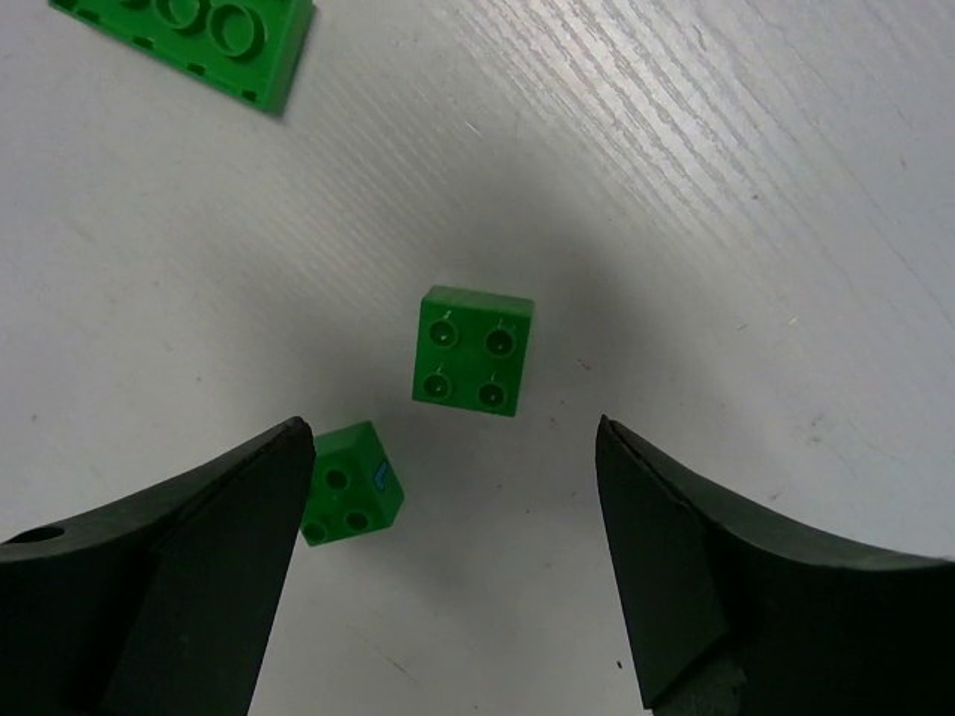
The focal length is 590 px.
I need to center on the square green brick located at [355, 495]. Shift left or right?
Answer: left
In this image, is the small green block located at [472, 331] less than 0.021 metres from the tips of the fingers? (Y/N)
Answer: N
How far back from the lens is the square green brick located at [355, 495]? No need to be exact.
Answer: roughly 0.19 metres
